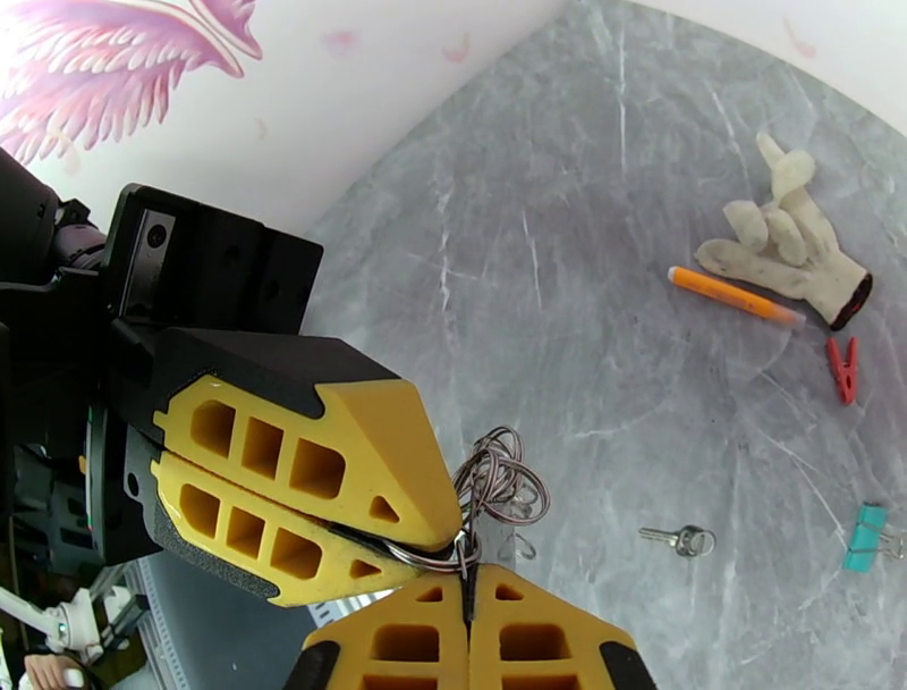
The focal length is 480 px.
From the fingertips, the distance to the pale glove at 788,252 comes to 38.3 cm.
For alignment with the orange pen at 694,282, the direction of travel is right.
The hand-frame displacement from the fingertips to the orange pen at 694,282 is 19.4 cm right, 3.6 cm down and 30.0 cm forward.
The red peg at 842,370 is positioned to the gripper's right.
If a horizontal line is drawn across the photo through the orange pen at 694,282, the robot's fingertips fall below it.
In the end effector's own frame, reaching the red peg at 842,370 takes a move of 29.8 cm right, 6.2 cm down and 18.8 cm forward.
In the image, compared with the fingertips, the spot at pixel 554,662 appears lower.
